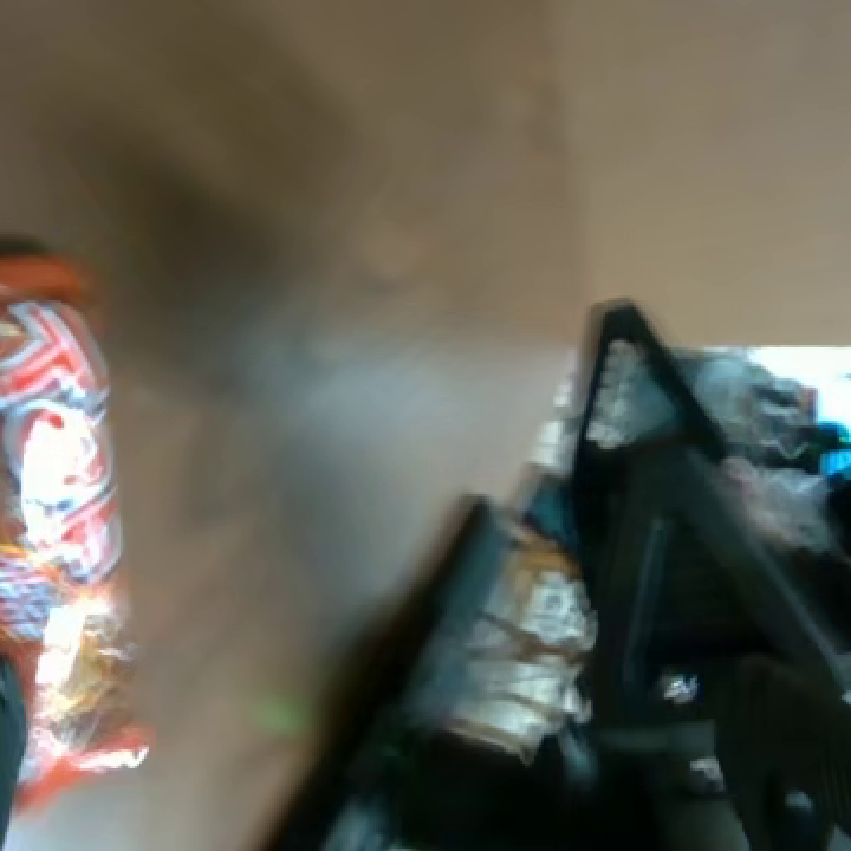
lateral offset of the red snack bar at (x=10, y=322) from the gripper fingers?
Just about 0.107 m to the left.
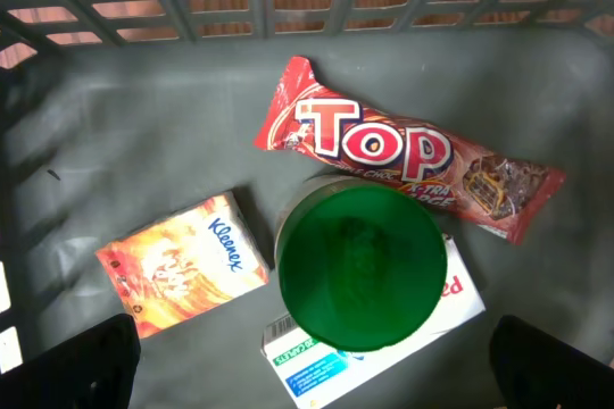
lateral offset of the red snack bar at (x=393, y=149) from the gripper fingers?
Just about 0.043 m to the right.
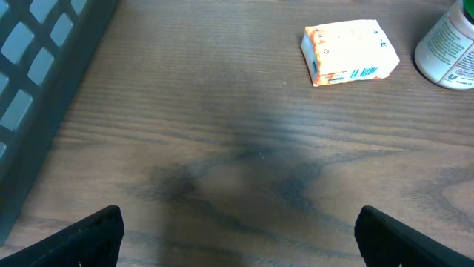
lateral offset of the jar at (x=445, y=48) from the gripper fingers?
Just about 0.173 m to the right.
